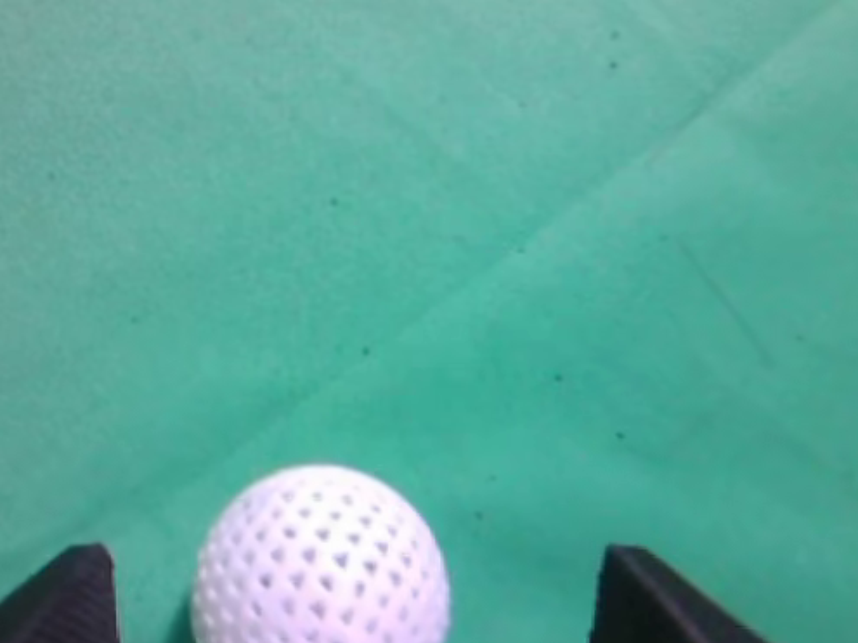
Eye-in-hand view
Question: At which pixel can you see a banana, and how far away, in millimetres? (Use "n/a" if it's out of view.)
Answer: n/a

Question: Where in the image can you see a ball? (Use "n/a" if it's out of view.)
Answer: (321,600)

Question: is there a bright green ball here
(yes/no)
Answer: no

